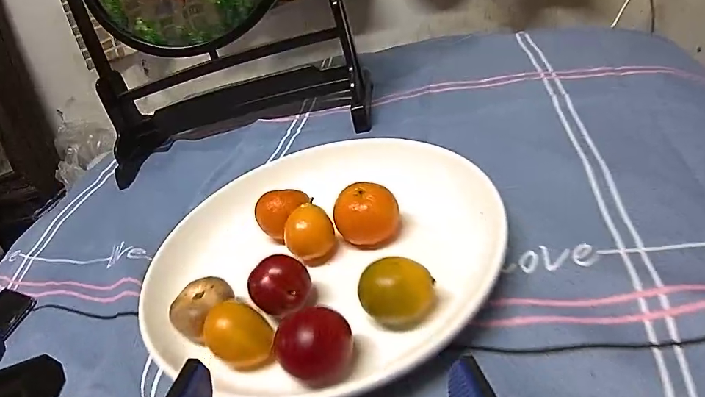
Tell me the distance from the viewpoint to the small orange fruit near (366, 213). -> It's 29.7 centimetres away.
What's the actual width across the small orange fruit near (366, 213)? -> Somewhere near 4.5 centimetres.
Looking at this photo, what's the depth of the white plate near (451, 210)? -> It's roughly 30.7 centimetres from the lens.
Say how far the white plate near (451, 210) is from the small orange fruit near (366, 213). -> It comes to 6.2 centimetres.
